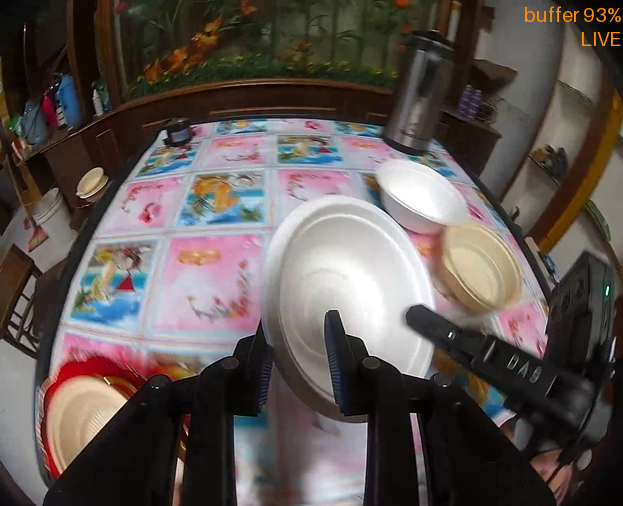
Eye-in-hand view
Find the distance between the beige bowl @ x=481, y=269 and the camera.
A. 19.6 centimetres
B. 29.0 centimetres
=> B.
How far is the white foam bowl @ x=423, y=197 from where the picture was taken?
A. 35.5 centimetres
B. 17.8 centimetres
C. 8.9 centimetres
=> A.
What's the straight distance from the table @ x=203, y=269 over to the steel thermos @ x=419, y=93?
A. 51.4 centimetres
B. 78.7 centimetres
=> A.
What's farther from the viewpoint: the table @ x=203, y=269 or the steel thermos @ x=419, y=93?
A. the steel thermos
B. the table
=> A.
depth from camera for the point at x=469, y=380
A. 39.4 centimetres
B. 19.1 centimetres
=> B.
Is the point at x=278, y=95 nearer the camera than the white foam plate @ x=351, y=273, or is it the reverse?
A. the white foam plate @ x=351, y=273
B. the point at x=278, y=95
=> A.
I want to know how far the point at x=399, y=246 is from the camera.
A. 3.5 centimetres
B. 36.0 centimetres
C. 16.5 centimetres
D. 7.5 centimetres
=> C.
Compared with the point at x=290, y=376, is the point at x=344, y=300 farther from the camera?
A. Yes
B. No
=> A.
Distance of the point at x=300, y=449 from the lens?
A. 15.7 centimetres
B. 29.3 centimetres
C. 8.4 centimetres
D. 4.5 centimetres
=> A.
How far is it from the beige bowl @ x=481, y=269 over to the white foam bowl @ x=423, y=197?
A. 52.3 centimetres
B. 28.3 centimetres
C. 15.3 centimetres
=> C.
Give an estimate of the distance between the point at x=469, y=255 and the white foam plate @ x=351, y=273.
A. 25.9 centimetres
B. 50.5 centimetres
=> A.
